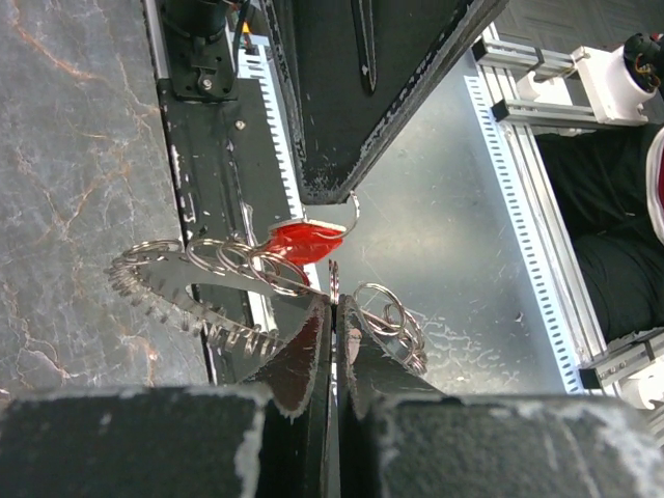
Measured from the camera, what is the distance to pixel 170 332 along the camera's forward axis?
1.325 ft

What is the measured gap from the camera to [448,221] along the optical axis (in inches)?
23.63

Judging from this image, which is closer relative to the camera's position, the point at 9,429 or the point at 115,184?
the point at 9,429

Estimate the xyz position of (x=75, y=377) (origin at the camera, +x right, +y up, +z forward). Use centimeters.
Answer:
(-20.6, -10.3, 36.1)

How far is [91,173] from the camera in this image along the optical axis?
412 millimetres

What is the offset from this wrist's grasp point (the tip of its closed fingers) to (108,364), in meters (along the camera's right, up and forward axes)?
(-0.187, -0.077, 0.226)

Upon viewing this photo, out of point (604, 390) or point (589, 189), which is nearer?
point (604, 390)

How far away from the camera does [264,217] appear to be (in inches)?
18.70

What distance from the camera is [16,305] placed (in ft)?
1.17

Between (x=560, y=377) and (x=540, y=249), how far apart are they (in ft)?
0.61

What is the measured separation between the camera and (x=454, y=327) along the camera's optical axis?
0.55m

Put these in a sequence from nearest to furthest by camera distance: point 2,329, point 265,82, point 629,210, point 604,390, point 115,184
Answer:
point 2,329, point 115,184, point 265,82, point 604,390, point 629,210

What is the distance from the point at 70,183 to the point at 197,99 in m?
0.15

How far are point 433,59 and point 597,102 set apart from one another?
876 mm

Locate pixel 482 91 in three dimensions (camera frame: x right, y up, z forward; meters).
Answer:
(0.245, 0.255, 0.720)

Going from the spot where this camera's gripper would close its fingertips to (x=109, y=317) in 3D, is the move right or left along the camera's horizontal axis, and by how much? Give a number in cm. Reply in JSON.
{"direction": "left", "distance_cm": 19.1}

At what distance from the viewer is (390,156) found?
586 millimetres

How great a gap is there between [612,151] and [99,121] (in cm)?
88.0

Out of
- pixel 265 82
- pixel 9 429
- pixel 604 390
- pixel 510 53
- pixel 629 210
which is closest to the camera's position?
pixel 9 429

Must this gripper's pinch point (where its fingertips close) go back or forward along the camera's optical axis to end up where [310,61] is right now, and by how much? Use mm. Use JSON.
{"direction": "back", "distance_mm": 31}

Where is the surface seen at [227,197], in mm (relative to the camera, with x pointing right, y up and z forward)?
(-108, 53, 466)

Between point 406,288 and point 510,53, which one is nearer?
point 406,288

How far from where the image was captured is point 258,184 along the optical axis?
1.589 feet

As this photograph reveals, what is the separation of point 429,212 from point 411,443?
1.885ft

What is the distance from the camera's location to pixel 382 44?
110mm

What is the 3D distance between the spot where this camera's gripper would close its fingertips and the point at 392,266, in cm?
39.4

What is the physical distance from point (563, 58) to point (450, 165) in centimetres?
40.4
